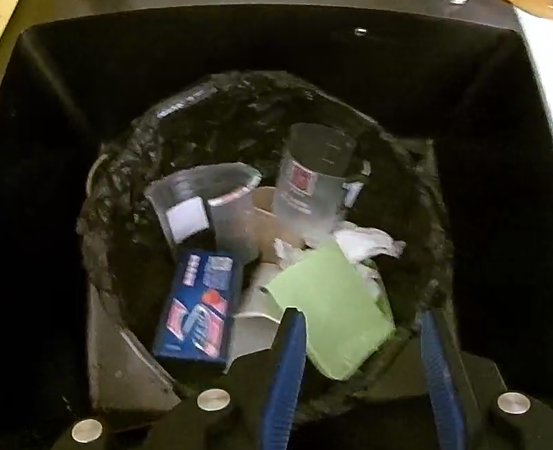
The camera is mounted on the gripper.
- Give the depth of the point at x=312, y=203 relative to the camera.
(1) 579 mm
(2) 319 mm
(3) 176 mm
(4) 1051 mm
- (2)
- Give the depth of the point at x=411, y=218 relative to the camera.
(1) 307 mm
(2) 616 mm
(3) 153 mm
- (1)
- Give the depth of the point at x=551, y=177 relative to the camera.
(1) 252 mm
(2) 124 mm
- (1)
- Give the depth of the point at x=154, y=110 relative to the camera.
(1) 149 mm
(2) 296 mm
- (2)
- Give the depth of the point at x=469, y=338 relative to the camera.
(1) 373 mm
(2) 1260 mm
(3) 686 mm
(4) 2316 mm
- (1)
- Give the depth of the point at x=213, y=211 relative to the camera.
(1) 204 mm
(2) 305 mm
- (2)
